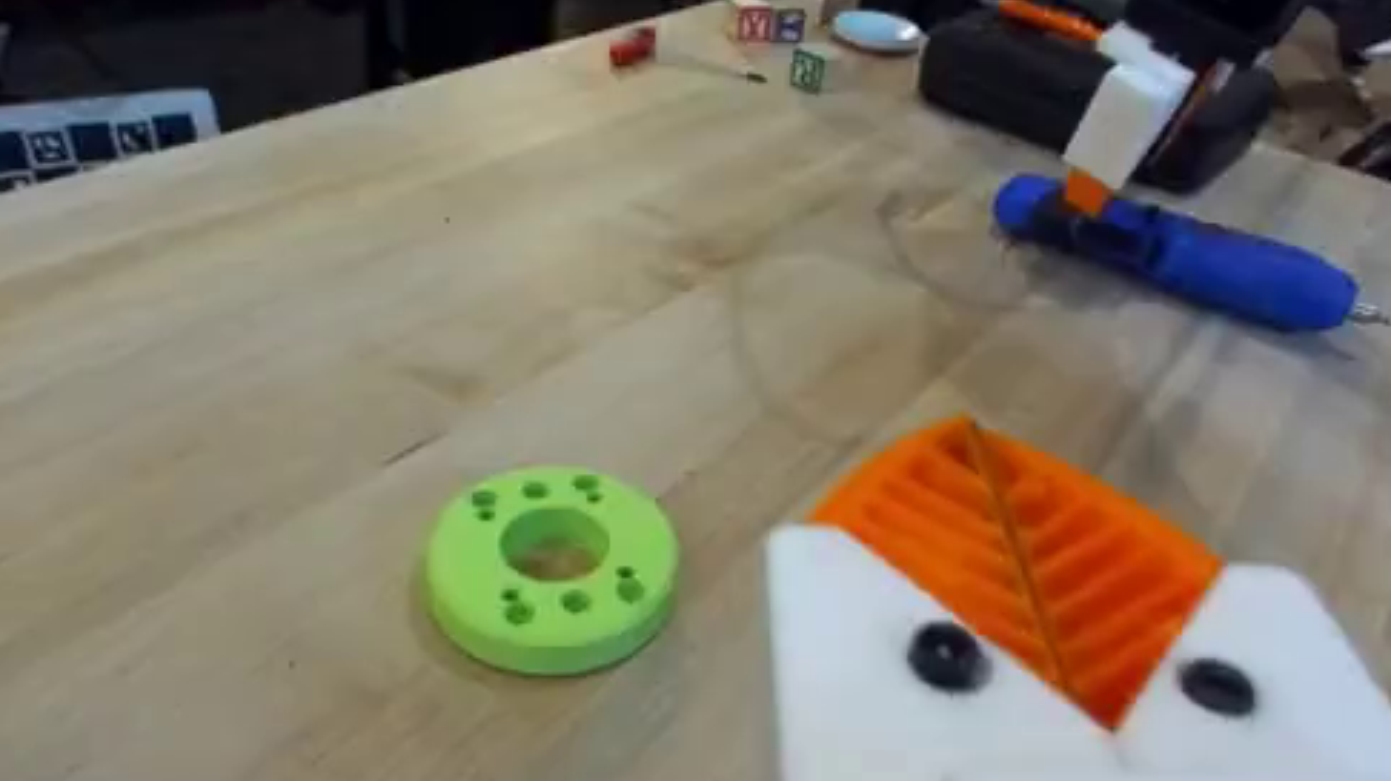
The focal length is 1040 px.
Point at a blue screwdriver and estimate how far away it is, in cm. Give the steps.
Location: (1235, 270)
Edges: (1001, 193), (1389, 323)
Span in the image = sqrt((1389 - 1001)^2 + (323 - 193)^2) = 409 px
Real span: about 24.3 cm
Depth = focal length * real span / span in the image = 1040 * 24.3 / 409 = 61.8 cm
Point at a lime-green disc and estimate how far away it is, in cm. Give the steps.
Location: (548, 567)
Edges: (419, 570), (676, 570)
Span in the image = 676 - 419 = 257 px
Real span: about 8.8 cm
Depth = focal length * real span / span in the image = 1040 * 8.8 / 257 = 35.6 cm
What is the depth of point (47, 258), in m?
0.515
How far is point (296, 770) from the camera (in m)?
0.310
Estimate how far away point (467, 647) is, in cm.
34.5
